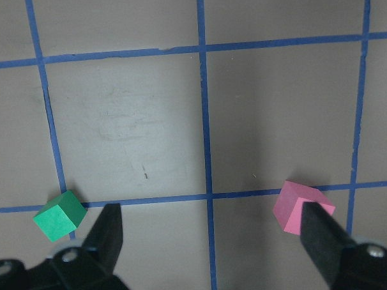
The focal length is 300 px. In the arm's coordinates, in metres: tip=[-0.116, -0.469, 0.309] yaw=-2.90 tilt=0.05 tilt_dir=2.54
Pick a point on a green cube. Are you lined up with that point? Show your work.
Green cube: at (60, 215)
Going straight down, the gripper lands at: (195, 113)
Gap right in the image ≈ -0.204 m
Gap up in the image ≈ -0.143 m
Image right, in the arm's axes = (cos(yaw), sin(yaw)) = (cos(-2.90), sin(-2.90)) = (-0.971, -0.239)
Image up, in the arm's axes = (-sin(yaw), cos(yaw)) = (0.239, -0.971)
Move = gap right × image right + gap up × image up = -0.204 × (-0.971, -0.239) + (-0.143) × (0.239, -0.971) = (0.164, 0.188) m
Target = tip + move = (-0.116, -0.469) + (0.164, 0.188) = (0.048, -0.281) m
Distance to move = √(0.164² + 0.188²) = 0.249 m
Lined up (within 0.02 m)? 0.249 ≥ 0.02, so no
